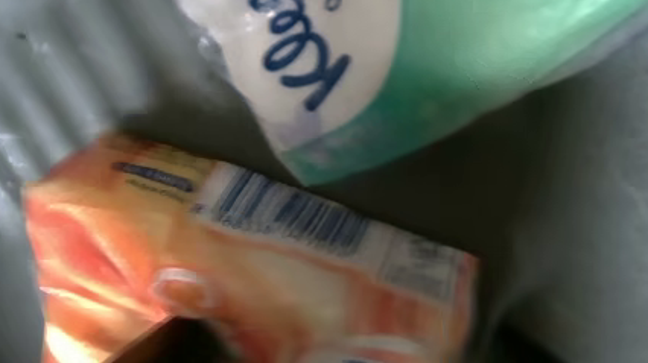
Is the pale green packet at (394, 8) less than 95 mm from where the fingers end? Yes
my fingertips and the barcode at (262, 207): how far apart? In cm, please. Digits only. 3.5
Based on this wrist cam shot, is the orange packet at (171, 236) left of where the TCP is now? Yes
